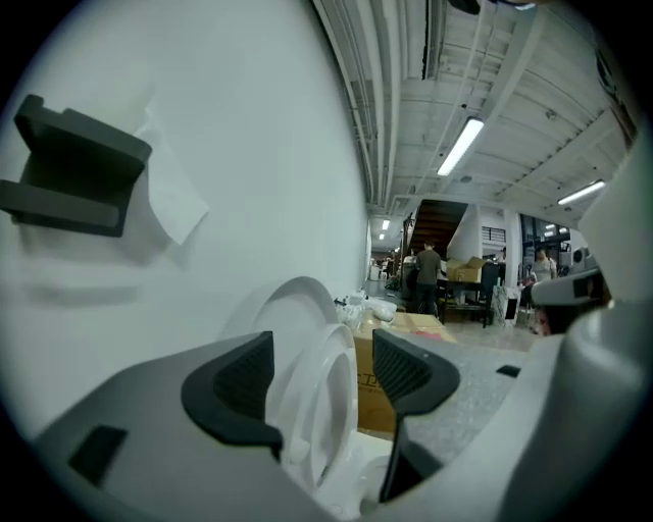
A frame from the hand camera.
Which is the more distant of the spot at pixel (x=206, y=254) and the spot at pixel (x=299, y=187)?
spot at pixel (x=299, y=187)
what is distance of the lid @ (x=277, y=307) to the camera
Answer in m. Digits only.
0.235
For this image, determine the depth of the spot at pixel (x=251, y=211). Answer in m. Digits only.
0.357
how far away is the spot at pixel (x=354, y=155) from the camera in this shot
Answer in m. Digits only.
1.637
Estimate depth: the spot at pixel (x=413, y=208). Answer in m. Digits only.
3.630
